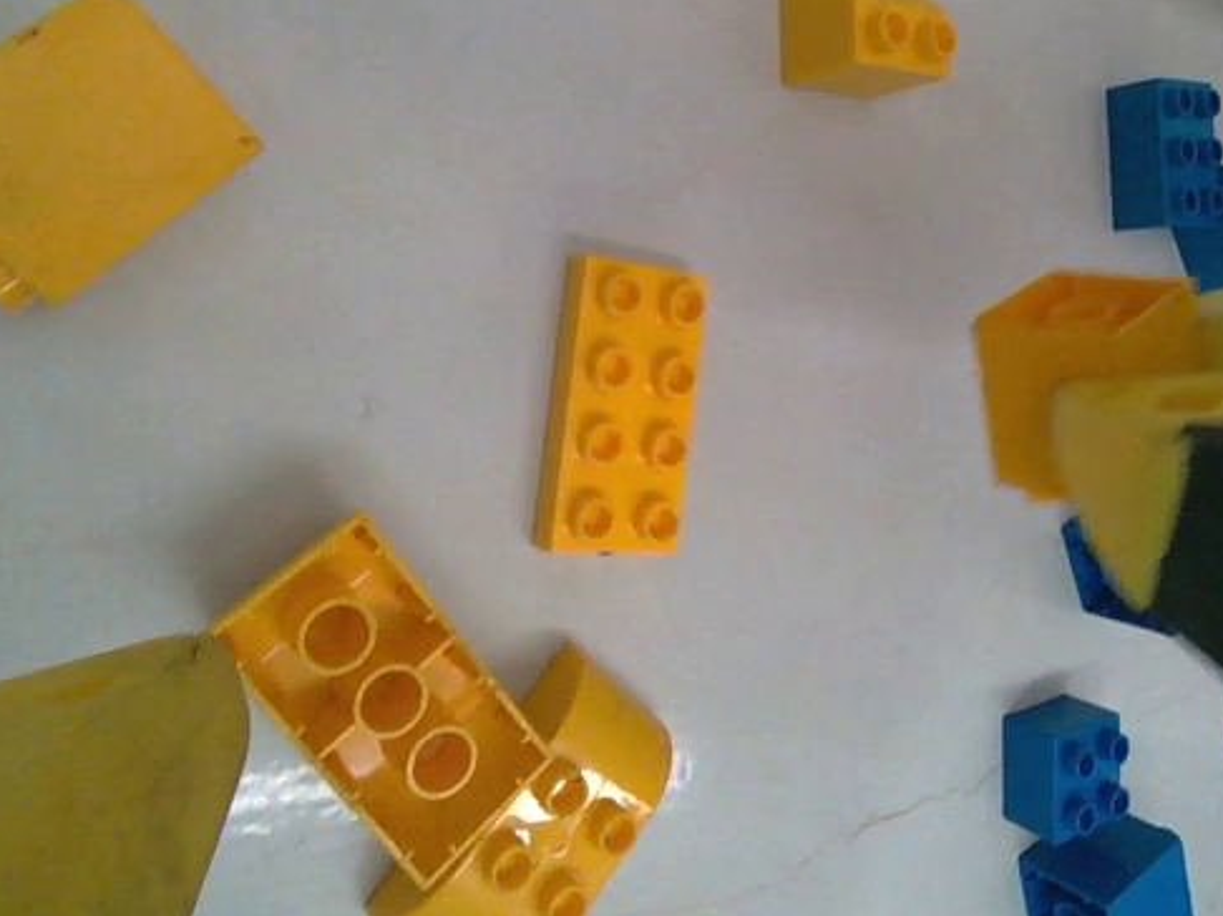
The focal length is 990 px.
- Euclidean the yellow lego at 81,134–the blue lego at 1065,751: 0.28 m.
- grip width for the blue lego at 1065,751: 0.03 m.
